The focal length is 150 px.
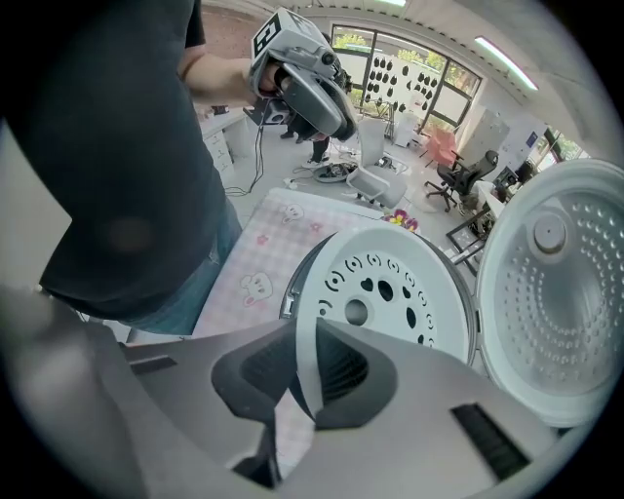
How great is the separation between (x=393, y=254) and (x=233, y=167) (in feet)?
8.485

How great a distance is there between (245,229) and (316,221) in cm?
22.6

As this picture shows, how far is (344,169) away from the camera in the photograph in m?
1.790

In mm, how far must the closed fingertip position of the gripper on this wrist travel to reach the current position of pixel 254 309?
269

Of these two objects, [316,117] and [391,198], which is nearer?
[316,117]

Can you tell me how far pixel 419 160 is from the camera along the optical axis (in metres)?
2.501

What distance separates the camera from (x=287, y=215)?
1.538 feet

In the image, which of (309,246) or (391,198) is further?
(391,198)

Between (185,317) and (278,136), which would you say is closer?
(185,317)

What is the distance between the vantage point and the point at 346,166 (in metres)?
1.834

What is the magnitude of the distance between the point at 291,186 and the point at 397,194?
1201 millimetres

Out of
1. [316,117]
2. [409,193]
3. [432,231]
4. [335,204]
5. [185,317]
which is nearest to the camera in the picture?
[316,117]

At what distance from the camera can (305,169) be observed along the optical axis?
1.933 m

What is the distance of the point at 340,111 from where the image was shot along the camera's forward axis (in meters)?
0.114

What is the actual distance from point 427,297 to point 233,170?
2463 millimetres

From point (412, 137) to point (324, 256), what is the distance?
4463mm

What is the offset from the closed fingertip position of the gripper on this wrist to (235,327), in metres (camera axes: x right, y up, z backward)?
(-0.171, -0.136, -0.191)

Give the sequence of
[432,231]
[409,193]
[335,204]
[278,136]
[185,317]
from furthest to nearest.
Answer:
[278,136], [409,193], [432,231], [335,204], [185,317]

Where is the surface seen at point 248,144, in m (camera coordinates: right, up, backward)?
(-1.013, 1.648, -1.967)

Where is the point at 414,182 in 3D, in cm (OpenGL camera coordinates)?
(171.5, 107.4, -202.5)

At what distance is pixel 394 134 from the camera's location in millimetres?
2723

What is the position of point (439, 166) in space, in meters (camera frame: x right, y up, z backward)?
(1.975, 1.257, -1.666)

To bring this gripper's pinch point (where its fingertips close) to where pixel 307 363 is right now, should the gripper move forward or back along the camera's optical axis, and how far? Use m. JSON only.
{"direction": "back", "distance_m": 0.019}

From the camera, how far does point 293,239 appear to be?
425 mm

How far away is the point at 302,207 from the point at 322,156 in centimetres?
189.9

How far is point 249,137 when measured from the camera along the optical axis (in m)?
1.894

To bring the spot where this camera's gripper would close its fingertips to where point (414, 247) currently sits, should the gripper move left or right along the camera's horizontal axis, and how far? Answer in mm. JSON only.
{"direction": "right", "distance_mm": 137}
